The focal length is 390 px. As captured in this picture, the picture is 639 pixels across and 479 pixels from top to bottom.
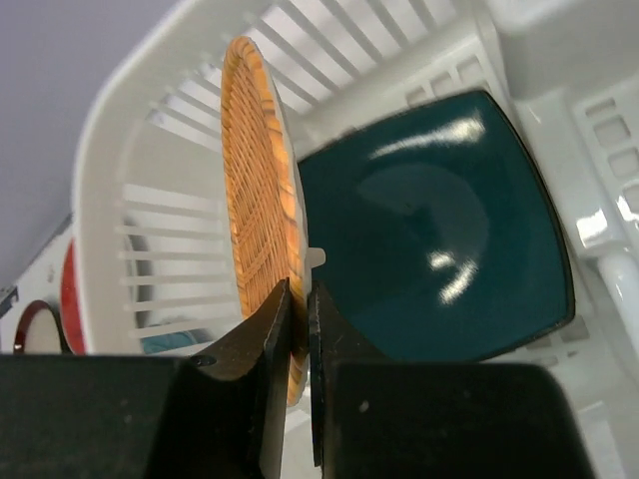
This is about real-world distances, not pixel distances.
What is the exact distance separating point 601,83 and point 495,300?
143 mm

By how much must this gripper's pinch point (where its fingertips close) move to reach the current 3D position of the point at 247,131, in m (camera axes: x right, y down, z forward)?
(-0.033, -0.078, 0.062)

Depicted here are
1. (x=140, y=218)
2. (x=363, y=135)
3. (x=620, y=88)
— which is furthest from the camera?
(x=140, y=218)

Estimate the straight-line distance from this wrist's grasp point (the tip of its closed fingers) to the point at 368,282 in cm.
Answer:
14.9

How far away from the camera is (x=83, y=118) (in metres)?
0.530

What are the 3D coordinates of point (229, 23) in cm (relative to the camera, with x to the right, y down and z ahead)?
(-5.8, -14.1, 24.6)

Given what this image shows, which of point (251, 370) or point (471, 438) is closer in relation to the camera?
point (471, 438)

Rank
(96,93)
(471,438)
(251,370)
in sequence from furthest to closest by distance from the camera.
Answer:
1. (96,93)
2. (251,370)
3. (471,438)

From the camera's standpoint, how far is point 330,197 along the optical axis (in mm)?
310

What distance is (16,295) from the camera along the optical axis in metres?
0.789

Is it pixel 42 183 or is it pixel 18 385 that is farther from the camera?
pixel 42 183

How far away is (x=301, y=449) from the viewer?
1.186 feet

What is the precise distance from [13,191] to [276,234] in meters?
0.633

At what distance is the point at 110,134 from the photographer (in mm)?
290

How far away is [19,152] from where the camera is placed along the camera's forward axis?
54.6 cm

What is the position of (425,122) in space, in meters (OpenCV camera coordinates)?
(0.076, -0.088, 0.280)

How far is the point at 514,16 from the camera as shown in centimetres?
18.8

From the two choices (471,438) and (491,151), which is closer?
(471,438)

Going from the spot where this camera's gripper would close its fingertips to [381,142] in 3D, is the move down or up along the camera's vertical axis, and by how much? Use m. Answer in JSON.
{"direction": "up", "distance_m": 0.094}

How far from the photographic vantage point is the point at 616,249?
0.711 ft

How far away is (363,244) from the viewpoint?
0.971 feet

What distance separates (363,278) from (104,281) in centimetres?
19.5

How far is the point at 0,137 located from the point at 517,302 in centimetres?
63.5

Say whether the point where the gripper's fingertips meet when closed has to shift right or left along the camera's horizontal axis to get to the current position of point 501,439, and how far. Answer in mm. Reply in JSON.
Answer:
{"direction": "right", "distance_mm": 20}

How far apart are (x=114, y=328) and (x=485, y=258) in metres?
0.267

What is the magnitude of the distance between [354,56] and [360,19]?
3.1 centimetres

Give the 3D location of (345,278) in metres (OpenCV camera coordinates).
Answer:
(0.020, 0.026, 0.300)
